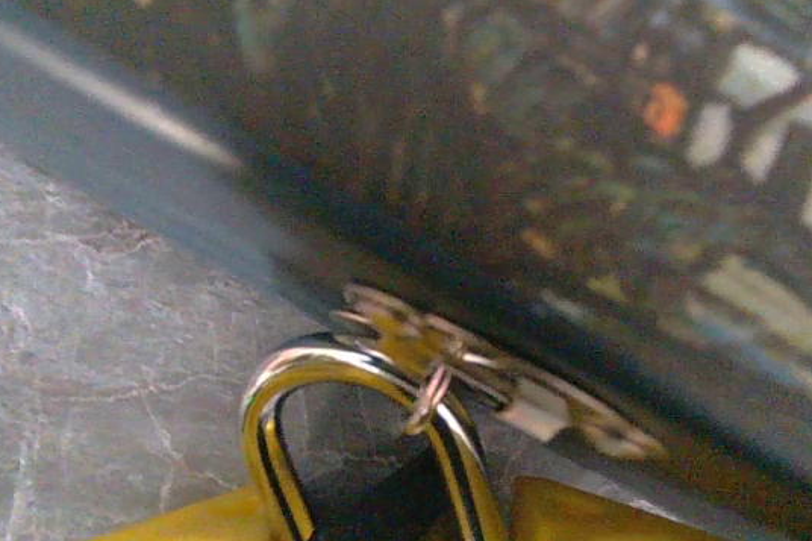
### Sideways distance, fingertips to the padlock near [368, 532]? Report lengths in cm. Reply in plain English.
Looks like 0.5 cm left.

